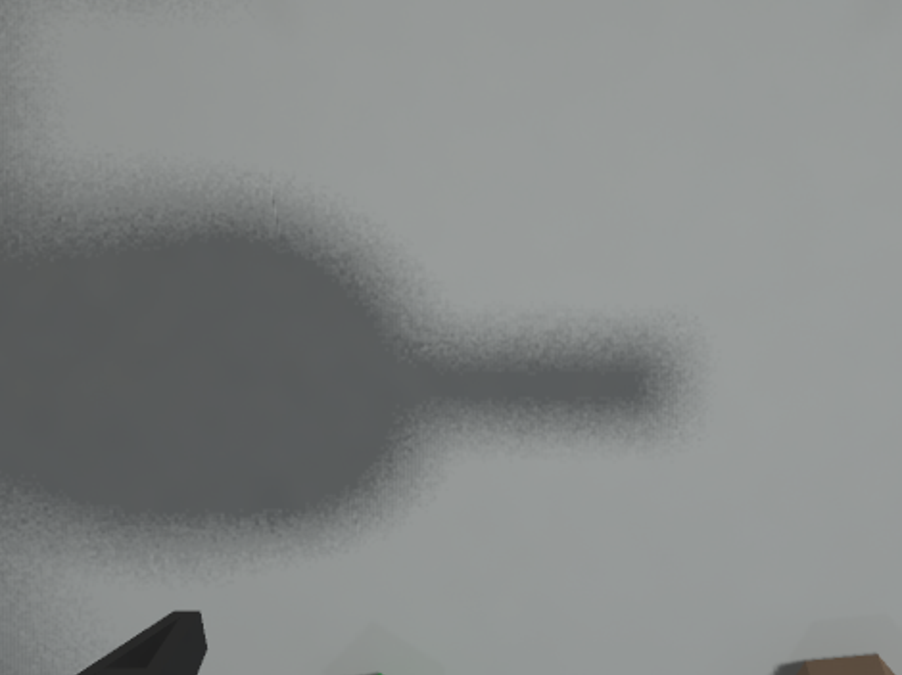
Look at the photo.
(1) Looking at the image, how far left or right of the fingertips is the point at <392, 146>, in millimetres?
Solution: left: 28mm
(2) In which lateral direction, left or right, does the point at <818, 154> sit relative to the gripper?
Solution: right
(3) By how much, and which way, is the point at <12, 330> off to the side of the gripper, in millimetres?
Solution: left: 100mm
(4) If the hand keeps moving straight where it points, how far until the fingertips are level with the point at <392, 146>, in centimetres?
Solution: 6.8cm
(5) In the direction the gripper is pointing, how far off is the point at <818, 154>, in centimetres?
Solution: 6.7cm
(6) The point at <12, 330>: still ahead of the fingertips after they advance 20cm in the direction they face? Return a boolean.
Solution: false
